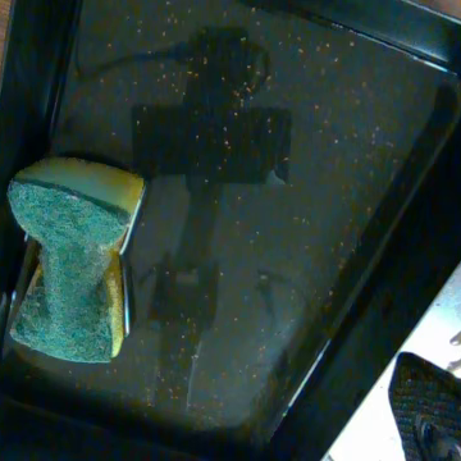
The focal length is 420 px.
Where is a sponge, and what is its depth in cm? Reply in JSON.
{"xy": [76, 197], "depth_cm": 16.9}
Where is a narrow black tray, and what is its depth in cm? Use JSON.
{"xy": [395, 122], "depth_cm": 18.4}
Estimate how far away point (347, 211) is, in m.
0.201
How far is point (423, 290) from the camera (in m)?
0.175
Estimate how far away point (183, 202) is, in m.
0.204
